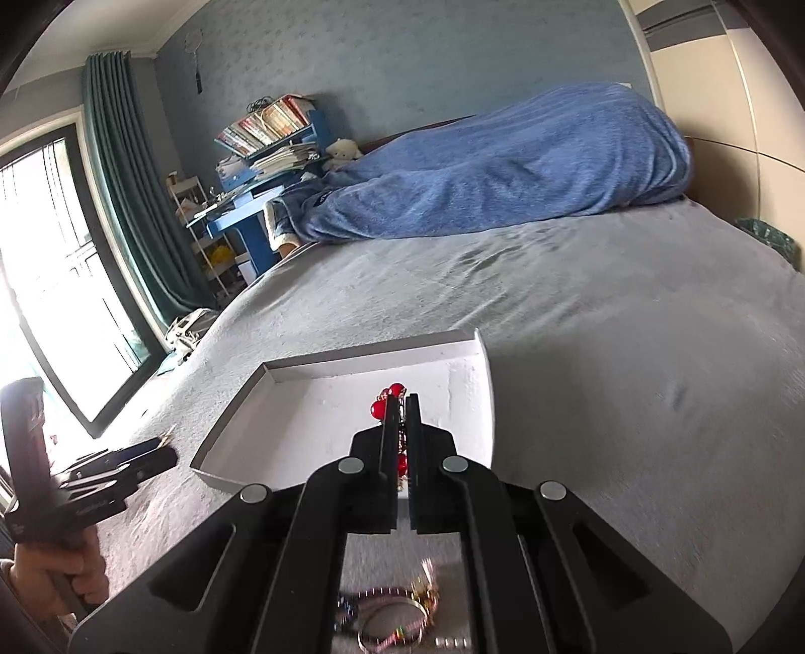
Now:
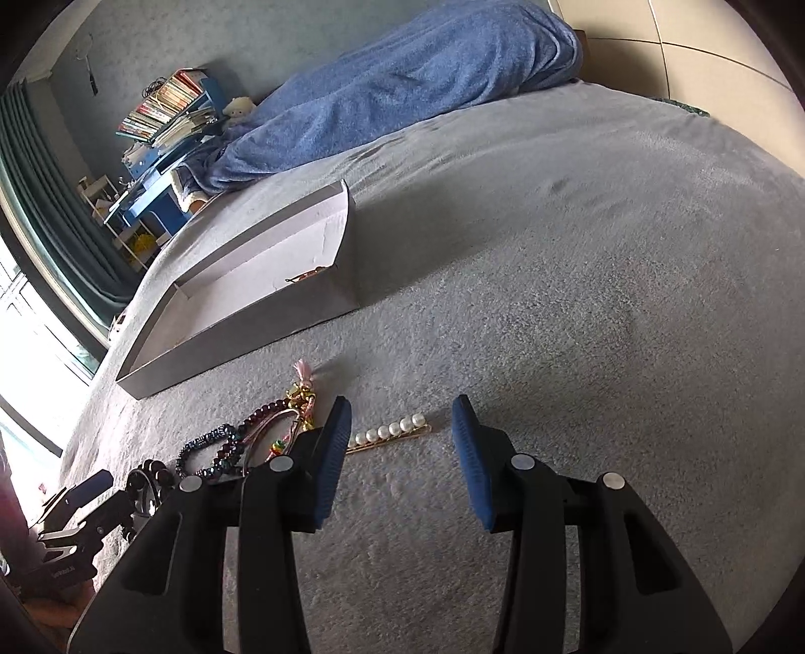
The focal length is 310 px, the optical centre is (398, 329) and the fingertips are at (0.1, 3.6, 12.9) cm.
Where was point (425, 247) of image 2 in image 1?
[559, 455]
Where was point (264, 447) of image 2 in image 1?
[380, 622]
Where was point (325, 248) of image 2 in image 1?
[452, 411]
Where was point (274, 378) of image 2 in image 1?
[394, 560]
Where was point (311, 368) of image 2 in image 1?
[437, 565]
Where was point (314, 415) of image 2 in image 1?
[437, 614]
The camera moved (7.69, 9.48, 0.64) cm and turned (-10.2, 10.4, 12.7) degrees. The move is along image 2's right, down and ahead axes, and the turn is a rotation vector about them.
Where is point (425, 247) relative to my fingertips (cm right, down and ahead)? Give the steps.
Same point in image 1: (559, 455)
Lens distortion: too large to triangulate
Estimated depth ≈ 22.7 cm
Right of the camera ≈ 2.0 cm
Down from the camera ≈ -6.2 cm
Offset = (right, down, depth) - fingertips = (2.0, -6.2, 22.7) - (0.1, 3.6, 12.9) = (1.9, -9.8, 9.8) cm
Between the fingers? no
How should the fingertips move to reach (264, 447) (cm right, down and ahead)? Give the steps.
Same point in image 1: (380, 622)
Lens distortion: too large to triangulate
Estimated depth ≈ 15.5 cm
Right of the camera ≈ -7.6 cm
Down from the camera ≈ 6.7 cm
Offset = (right, down, depth) - fingertips = (-7.6, 6.7, 15.5) - (0.1, 3.6, 12.9) = (-7.7, 3.1, 2.6) cm
Between the fingers? no
